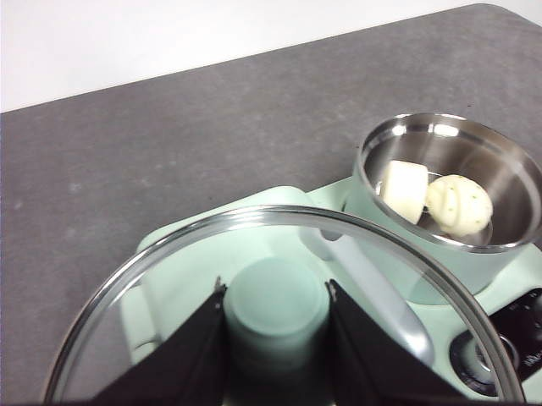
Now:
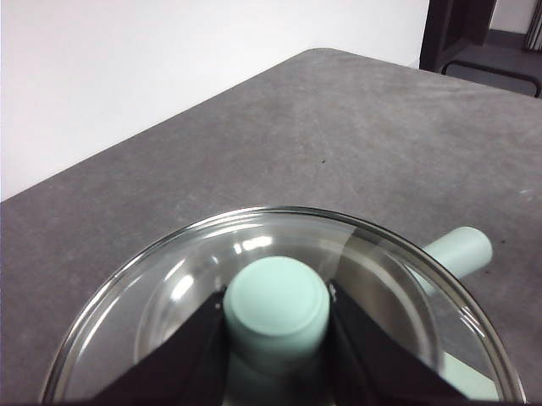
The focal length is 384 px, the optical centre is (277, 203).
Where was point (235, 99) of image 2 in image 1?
[400, 32]
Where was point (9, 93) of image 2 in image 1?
out of view
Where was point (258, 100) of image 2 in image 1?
[421, 38]
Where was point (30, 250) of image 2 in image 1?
[230, 105]
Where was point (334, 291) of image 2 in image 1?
on the gripper
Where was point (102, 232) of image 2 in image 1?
[281, 107]
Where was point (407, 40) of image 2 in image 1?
out of view
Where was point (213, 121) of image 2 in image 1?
[378, 46]
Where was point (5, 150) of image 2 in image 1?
[224, 25]
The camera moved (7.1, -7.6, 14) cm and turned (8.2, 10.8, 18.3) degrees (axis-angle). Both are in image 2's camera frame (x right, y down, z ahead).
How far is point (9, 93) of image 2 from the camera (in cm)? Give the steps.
Match in image 1: out of view, so can't triangulate
Depth by eye ≈ 48.0 cm
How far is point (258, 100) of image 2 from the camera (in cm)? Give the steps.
Match in image 1: (421, 38)
Lens distortion: small
Without the rotation = (421, 38) rotated by (-8.2, -10.8, -18.3) degrees = (294, 82)
Disparity in x = 294 − 258 = 36 px
Pixels from centre = 294 − 277 = 17 px
Depth = (focal length × move right − pixels from centre × move ahead) / disparity = (384 × 7.1 − 17 × 14) / 36 = (2726.4 − 238) / 36 = 2488.4 / 36 = 69.1 cm
